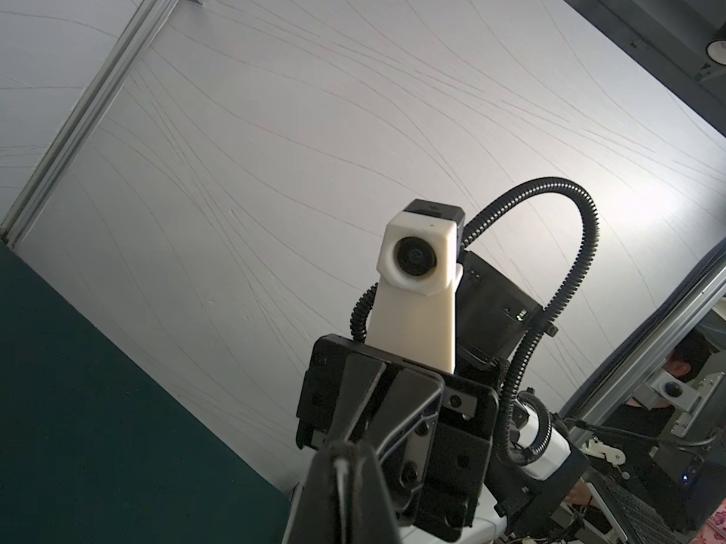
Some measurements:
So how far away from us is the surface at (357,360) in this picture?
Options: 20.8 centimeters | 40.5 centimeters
20.8 centimeters
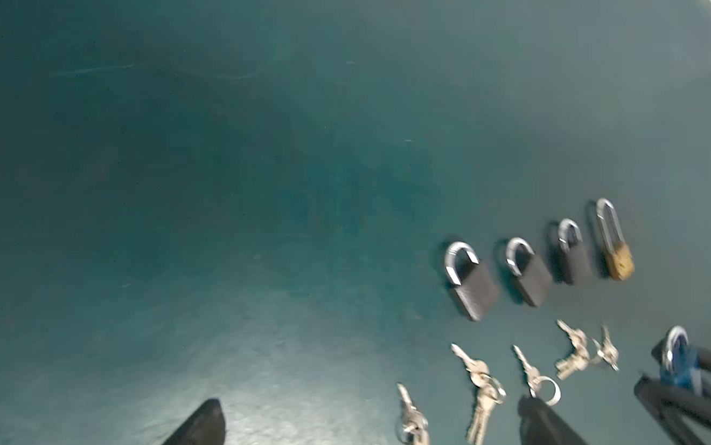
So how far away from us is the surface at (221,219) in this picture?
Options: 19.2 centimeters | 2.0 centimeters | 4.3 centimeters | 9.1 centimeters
19.2 centimeters
